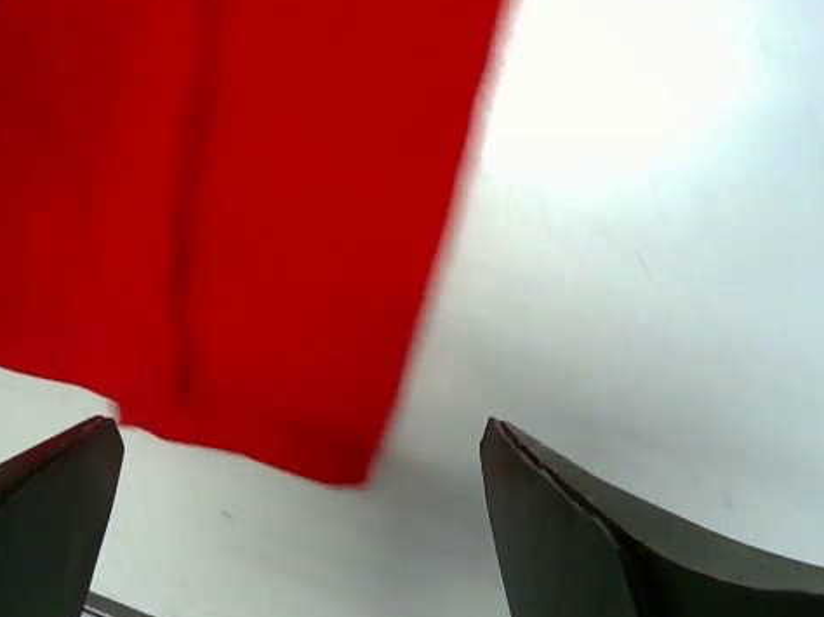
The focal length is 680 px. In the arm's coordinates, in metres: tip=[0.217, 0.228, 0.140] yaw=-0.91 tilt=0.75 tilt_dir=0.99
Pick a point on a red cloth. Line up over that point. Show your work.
Red cloth: pixel (221, 124)
Where the gripper would land: (408, 346)
Error right in the picture ≈ -0.076 m
Error up in the picture ≈ 0.086 m
Picture right, in the arm's axes = (cos(yaw), sin(yaw)) = (cos(-0.91), sin(-0.91)) = (0.614, -0.790)
Picture up, in the arm's axes = (-sin(yaw), cos(yaw)) = (0.790, 0.614)
Move = error right × picture right + error up × picture up = -0.076 × (0.614, -0.790) + 0.086 × (0.790, 0.614) = (0.021, 0.113) m
Goal = tip + move = (0.217, 0.228) + (0.021, 0.113) = (0.238, 0.341) m
Distance to move = √(0.021² + 0.113²) = 0.115 m
Lined up before the move (within 0.02 m)? 0.115 ≥ 0.02, so no
